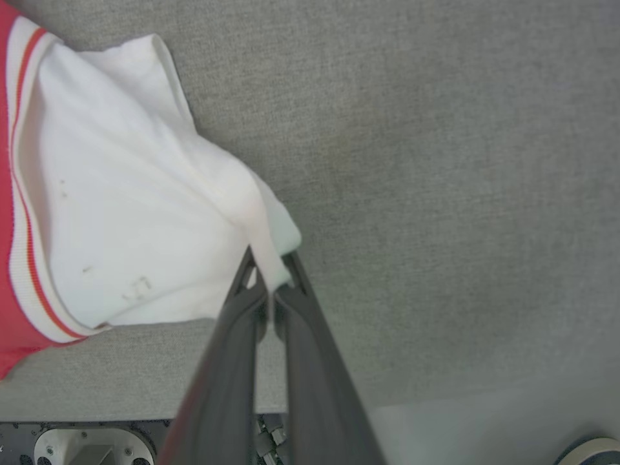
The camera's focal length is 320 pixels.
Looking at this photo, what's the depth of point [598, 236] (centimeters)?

About 15.6 cm.

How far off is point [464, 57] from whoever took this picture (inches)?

About 5.5 in.

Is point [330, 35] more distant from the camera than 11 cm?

Yes.

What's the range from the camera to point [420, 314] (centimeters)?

About 15.9 cm.

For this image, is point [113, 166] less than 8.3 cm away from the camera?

No.

